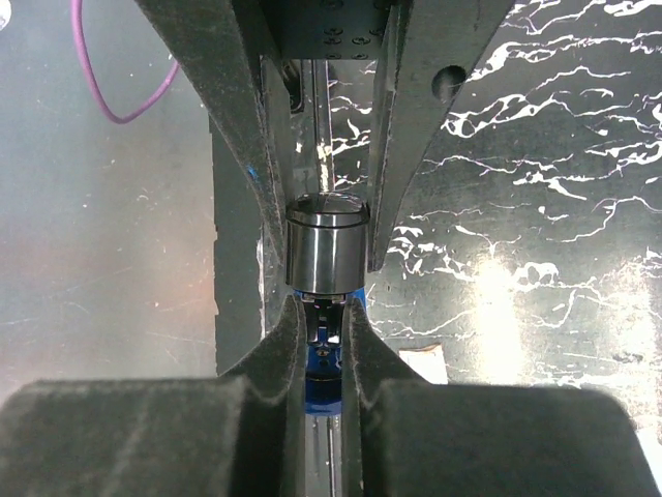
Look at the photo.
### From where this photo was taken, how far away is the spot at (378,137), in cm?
roughly 11.7 cm

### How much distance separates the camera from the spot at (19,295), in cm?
roughly 49.8 cm

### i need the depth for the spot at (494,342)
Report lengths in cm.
roughly 37.4 cm

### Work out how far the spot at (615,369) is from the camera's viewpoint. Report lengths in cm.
roughly 35.0 cm

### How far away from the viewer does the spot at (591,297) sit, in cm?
roughly 36.1 cm

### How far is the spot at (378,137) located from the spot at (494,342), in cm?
roughly 31.4 cm

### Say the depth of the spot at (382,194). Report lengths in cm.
roughly 12.4 cm

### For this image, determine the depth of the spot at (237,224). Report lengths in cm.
roughly 44.2 cm

